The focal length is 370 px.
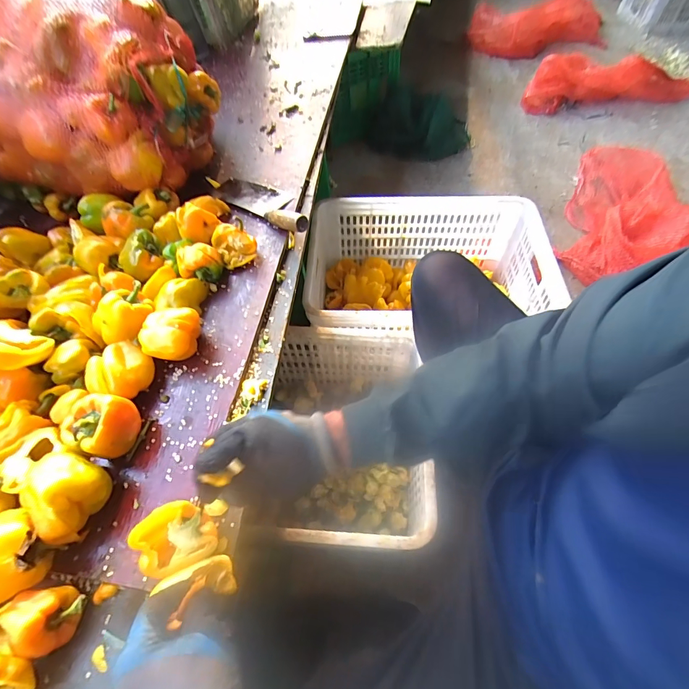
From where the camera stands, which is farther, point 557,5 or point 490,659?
point 557,5

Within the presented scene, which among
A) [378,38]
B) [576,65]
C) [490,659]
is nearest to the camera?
[490,659]

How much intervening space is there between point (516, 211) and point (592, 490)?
0.693 meters

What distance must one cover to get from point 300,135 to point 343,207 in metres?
0.183

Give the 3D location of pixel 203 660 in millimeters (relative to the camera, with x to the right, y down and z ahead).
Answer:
(-108, 242, 285)

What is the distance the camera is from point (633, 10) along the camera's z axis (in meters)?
1.248

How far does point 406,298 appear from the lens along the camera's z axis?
37.82 inches

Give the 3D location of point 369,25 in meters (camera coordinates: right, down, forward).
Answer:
(0.068, -0.875, 1.001)

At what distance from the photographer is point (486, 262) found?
982 mm

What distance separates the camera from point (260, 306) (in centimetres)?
60.3

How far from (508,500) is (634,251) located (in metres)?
0.816

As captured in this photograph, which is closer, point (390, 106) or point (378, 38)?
point (378, 38)

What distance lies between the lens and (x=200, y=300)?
609mm

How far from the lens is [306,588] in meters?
0.661

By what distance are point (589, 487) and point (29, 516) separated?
0.558 metres

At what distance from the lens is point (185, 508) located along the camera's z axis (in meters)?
0.409

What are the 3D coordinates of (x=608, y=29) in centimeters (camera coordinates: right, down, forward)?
(93.1, -111.0, 128.9)

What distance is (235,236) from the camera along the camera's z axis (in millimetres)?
631

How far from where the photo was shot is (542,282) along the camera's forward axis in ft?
2.460

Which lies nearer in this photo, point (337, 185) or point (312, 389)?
point (312, 389)

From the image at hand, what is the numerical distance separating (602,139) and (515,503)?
1.347 meters

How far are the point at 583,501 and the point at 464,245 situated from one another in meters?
0.768

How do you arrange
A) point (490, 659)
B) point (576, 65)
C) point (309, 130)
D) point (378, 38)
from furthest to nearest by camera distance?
point (576, 65) → point (378, 38) → point (309, 130) → point (490, 659)
